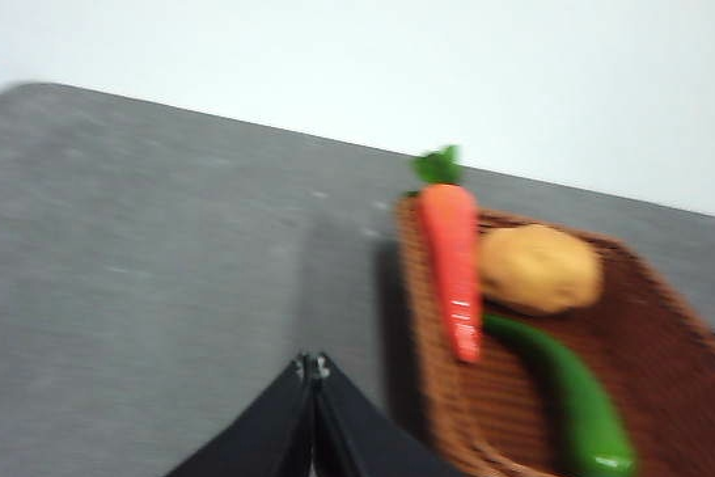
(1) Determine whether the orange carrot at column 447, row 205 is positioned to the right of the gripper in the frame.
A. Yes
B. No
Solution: A
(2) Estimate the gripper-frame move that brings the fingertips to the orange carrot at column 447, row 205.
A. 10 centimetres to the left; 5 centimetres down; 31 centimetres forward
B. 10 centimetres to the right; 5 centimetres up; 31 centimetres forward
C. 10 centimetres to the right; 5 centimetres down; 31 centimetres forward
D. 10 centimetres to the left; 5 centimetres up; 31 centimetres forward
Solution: C
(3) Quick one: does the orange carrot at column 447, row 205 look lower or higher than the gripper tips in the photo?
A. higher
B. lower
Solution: A
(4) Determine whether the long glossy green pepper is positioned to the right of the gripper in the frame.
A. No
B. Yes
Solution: B
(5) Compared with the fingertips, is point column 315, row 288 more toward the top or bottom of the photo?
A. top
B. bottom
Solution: A
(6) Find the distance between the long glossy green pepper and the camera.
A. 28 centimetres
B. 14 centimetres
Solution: A
